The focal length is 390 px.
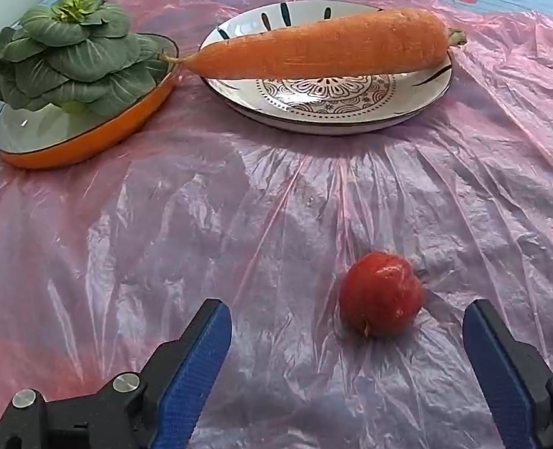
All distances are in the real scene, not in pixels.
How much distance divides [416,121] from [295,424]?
0.621ft

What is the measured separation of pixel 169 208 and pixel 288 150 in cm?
7.5

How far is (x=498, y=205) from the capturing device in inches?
6.82

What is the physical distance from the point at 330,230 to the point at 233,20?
0.749 ft

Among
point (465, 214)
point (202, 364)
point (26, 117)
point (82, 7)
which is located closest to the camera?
point (202, 364)

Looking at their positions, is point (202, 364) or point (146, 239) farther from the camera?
point (146, 239)

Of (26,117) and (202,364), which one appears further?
(26,117)

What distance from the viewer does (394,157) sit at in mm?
203

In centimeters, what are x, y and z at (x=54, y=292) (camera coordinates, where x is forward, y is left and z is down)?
(16.1, 10.8, 3.3)

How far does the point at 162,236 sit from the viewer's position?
179 mm

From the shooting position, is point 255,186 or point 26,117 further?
point 26,117

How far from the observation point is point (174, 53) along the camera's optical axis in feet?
0.917

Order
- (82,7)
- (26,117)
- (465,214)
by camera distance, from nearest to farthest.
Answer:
1. (465,214)
2. (82,7)
3. (26,117)

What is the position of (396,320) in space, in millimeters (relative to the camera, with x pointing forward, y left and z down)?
(138, -45, 37)

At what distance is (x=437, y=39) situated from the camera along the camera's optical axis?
23.4cm

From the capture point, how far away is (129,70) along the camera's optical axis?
0.845 ft

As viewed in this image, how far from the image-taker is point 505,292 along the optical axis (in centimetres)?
14.6

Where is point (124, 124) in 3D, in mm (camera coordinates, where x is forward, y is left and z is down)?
(233, 102, -63)

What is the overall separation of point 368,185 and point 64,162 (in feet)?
0.628

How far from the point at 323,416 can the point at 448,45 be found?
0.262 metres

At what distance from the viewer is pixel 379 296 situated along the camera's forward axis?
0.138m

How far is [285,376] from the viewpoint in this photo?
139 mm

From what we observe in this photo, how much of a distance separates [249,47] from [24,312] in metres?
0.200
